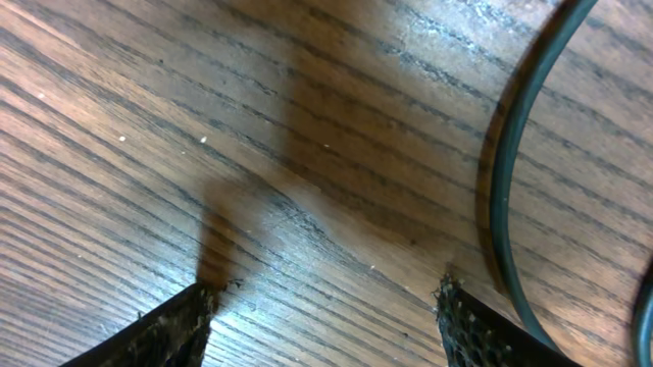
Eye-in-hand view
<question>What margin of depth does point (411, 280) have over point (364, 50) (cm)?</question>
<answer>approx. 2.3 centimetres</answer>
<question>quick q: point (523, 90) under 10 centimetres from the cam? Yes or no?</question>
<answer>yes</answer>
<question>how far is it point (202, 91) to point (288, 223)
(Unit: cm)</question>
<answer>approx. 3.8 centimetres</answer>
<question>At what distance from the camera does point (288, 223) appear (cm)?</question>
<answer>approx. 8.7 centimetres</answer>
